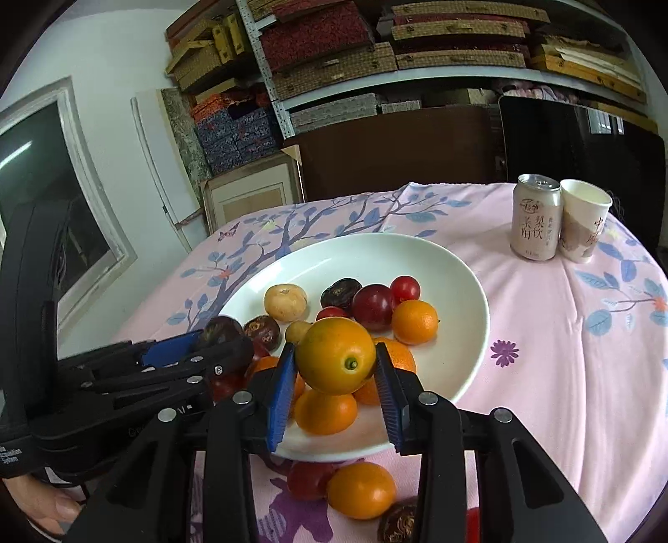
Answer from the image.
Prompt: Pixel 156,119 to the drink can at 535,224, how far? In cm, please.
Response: ~161.8 cm

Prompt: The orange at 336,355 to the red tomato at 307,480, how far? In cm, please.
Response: ~9.1 cm

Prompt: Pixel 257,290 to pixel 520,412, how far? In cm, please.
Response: ~28.6 cm

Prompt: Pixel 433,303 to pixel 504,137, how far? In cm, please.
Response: ~85.2 cm

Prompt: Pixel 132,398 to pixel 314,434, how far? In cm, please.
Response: ~11.4 cm

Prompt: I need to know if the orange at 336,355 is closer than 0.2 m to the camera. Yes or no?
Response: Yes.

